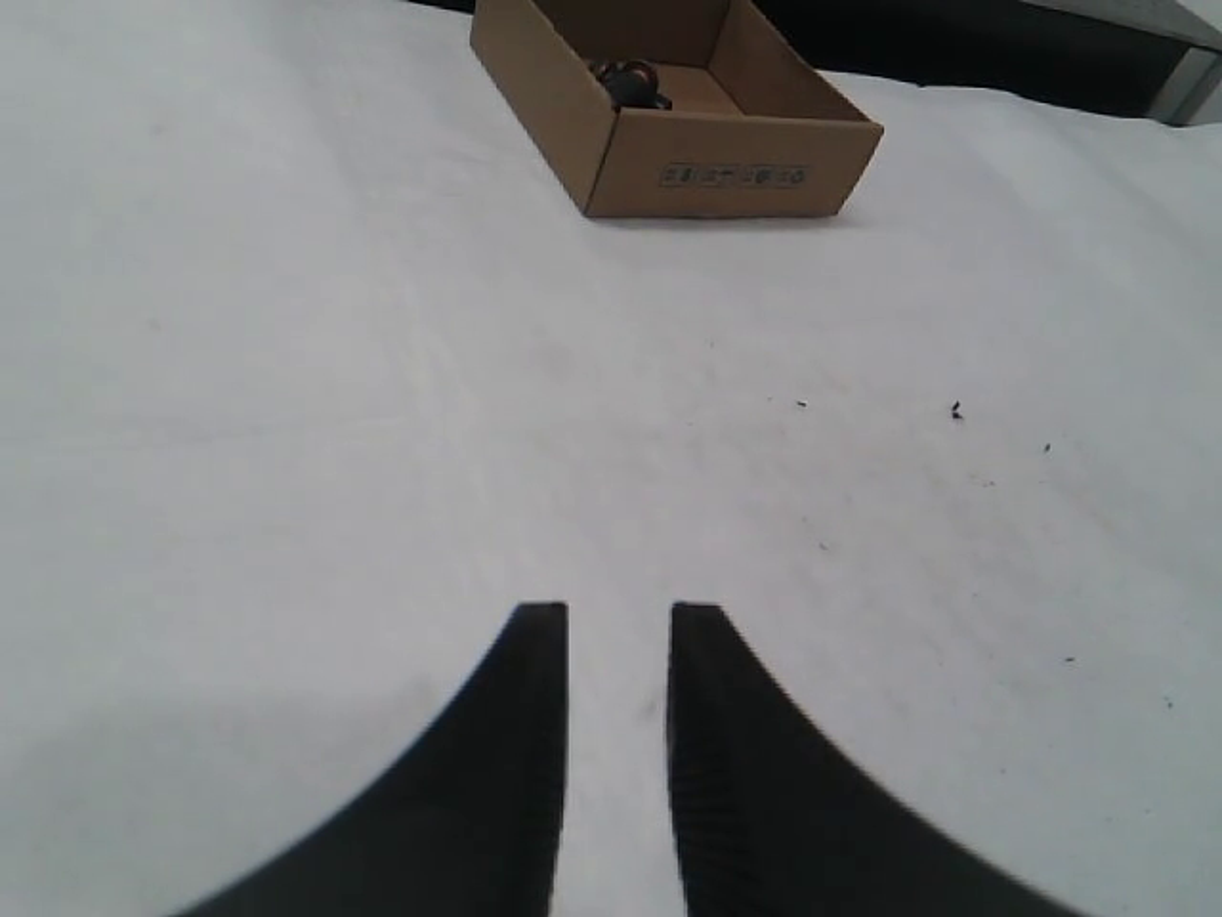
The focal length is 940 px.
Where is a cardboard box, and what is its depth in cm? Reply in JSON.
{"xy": [760, 138], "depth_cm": 41.4}
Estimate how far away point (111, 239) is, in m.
0.311
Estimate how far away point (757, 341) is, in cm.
38.4
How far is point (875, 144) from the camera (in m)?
0.455
